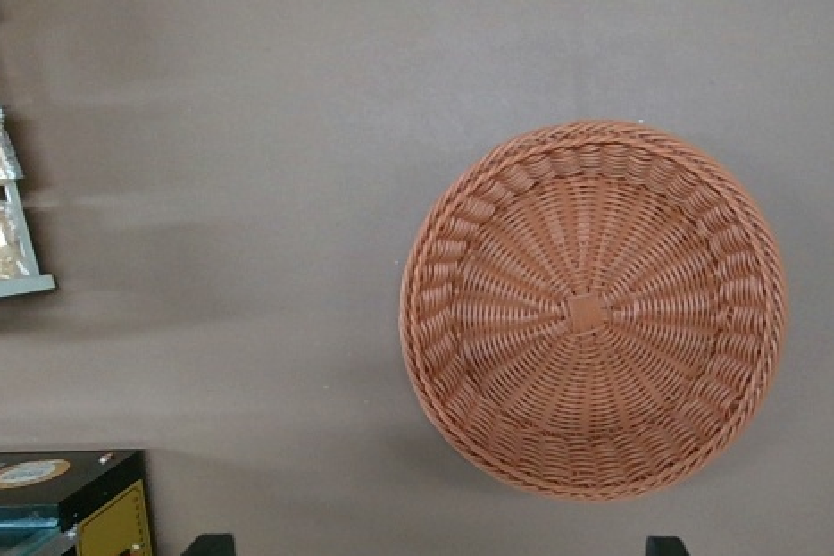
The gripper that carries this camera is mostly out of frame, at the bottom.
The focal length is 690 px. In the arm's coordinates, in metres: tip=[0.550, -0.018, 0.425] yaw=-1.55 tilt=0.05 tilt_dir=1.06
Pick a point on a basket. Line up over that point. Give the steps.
Basket: at (592, 310)
Going straight down, the gripper lands at: (503, 317)
Offset right in the image ~ 0.072 m
Offset up in the image ~ 0.006 m
Image right, in the arm's axes = (cos(yaw), sin(yaw)) = (cos(-1.55), sin(-1.55)) = (0.021, -1.000)
Image up, in the arm's axes = (-sin(yaw), cos(yaw)) = (1.000, 0.021)
Move = offset right * image right + offset up * image up = 0.072 * (0.021, -1.000) + 0.006 * (1.000, 0.021) = (0.008, -0.072) m
New position = tip + move = (0.550, -0.018) + (0.008, -0.072) = (0.558, -0.090) m
Distance to move = sqrt(0.008**2 + (-0.072)**2) = 0.072 m
Lined up before moving (within 0.02 m)? 0.072 >= 0.02, so no
